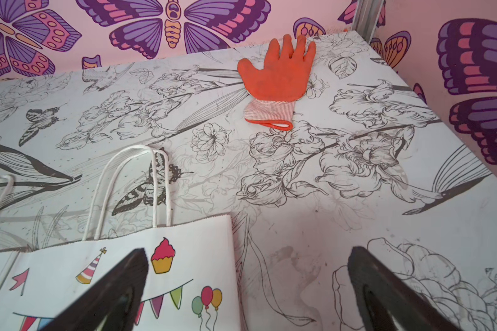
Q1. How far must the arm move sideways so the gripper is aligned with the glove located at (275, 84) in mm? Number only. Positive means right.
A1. 42

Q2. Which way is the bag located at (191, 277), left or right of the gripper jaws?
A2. left

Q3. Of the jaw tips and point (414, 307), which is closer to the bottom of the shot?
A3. point (414, 307)

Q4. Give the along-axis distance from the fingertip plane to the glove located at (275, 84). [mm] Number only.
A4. 266

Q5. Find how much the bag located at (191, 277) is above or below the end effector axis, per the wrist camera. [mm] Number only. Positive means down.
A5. 87

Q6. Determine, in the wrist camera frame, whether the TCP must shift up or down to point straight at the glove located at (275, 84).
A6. up

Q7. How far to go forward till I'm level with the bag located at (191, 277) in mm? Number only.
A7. 48

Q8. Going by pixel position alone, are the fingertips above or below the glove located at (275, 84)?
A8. below

